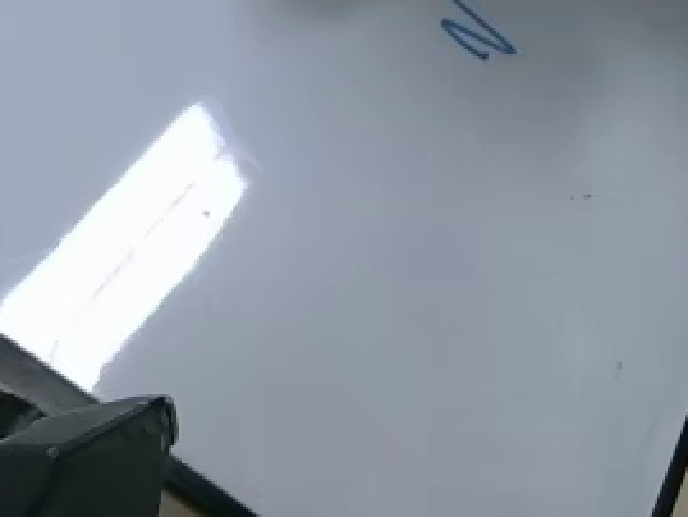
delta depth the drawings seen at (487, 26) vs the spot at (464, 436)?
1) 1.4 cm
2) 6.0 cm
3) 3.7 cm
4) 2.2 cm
2
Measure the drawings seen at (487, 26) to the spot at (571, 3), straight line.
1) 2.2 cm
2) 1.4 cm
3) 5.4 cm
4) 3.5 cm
4
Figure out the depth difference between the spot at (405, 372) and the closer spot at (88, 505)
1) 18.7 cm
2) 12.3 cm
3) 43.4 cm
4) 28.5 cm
2
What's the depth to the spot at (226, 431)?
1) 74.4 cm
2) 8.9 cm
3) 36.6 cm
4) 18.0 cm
4
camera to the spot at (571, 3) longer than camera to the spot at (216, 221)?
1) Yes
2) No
1
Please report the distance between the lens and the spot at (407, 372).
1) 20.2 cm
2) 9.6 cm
1
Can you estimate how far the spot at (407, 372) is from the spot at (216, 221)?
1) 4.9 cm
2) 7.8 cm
1
